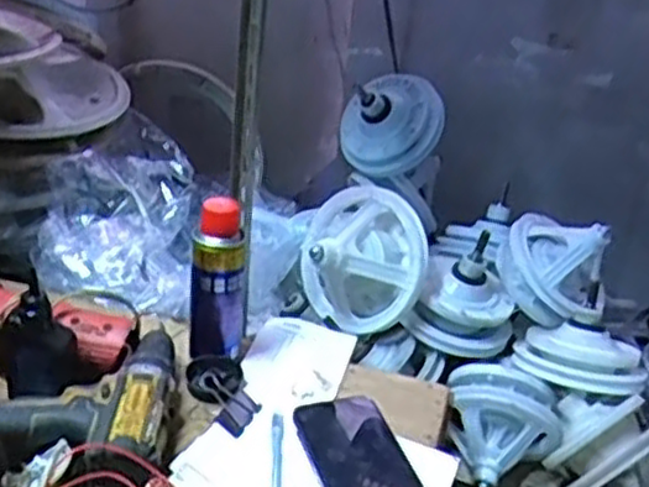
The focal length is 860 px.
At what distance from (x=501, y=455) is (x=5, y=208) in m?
0.68

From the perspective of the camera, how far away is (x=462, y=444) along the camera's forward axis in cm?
94.9

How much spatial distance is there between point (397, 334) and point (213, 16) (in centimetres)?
76.0

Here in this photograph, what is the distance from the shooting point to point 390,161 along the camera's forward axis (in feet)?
3.69

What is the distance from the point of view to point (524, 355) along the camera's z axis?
96.3 cm

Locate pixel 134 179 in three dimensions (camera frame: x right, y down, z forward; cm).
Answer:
(-25.4, -8.5, 114.8)

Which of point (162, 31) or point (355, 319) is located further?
point (162, 31)

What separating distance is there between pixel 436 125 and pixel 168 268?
38.3 centimetres

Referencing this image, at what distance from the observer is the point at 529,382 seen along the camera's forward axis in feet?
3.04

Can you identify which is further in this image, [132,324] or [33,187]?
[33,187]

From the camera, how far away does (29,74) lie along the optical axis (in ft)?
3.89

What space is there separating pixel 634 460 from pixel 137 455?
19.14 inches

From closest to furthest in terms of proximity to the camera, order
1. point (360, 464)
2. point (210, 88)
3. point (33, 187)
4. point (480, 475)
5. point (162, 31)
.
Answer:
point (360, 464), point (480, 475), point (33, 187), point (210, 88), point (162, 31)

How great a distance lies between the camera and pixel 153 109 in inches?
64.20

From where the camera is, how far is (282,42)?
1.24 meters

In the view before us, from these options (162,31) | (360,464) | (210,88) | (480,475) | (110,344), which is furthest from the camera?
(162,31)

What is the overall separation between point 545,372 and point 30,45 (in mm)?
739

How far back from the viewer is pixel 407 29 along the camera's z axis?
1.36 meters

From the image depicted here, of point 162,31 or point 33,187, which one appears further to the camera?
point 162,31

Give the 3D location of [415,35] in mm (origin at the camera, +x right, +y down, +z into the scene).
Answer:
(147, -335, 1373)

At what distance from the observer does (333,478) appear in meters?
0.71

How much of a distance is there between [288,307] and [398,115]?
0.28 meters

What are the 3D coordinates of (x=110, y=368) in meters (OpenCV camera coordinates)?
(-0.197, 0.115, 0.790)
